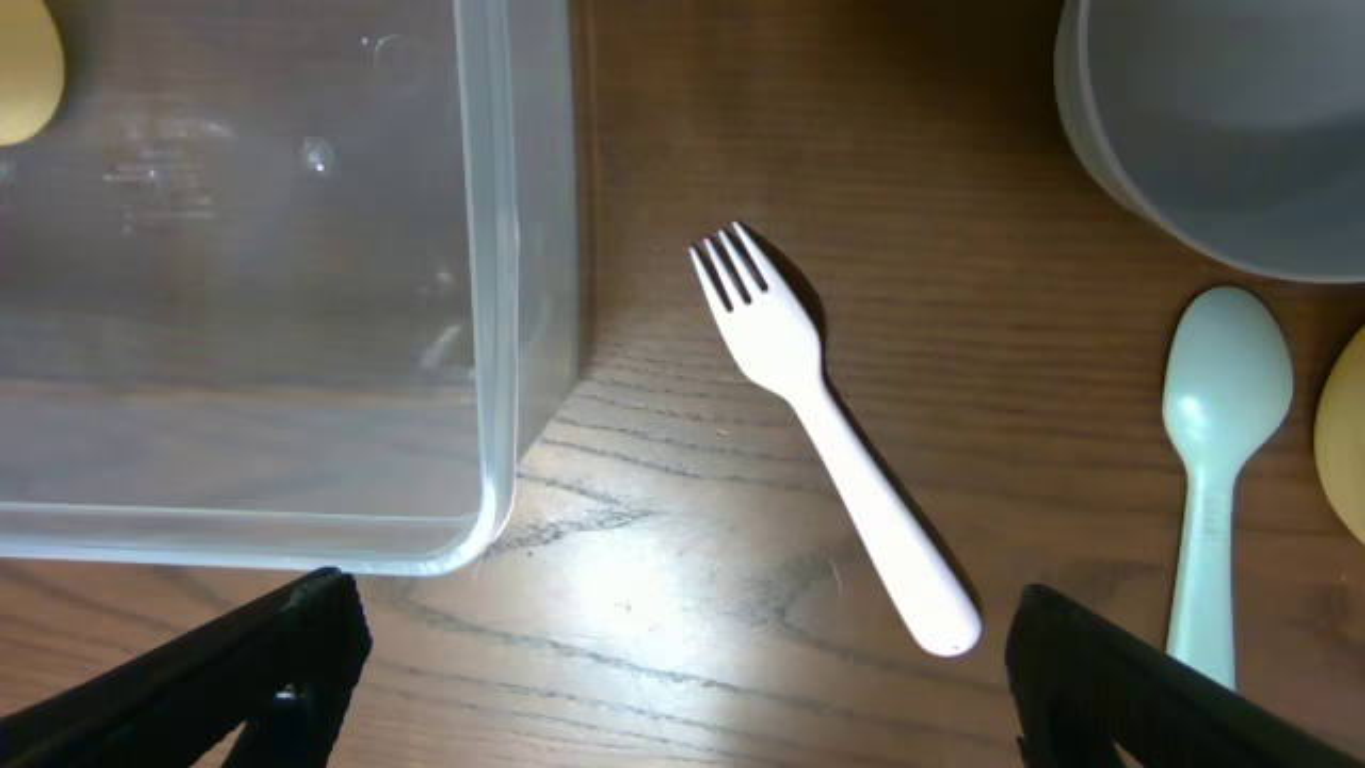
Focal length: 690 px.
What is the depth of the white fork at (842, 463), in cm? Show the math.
True span: about 15.4 cm
Edge pixels: (722, 251), (952, 656)
Span in pixels = sqrt((952 - 722)^2 + (656 - 251)^2) = 466 px
Depth = focal length * true span / span in pixels = 690 * 15.4 / 466 = 22.8 cm
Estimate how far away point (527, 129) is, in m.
0.21
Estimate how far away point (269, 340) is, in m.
0.24
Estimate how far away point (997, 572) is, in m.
0.23
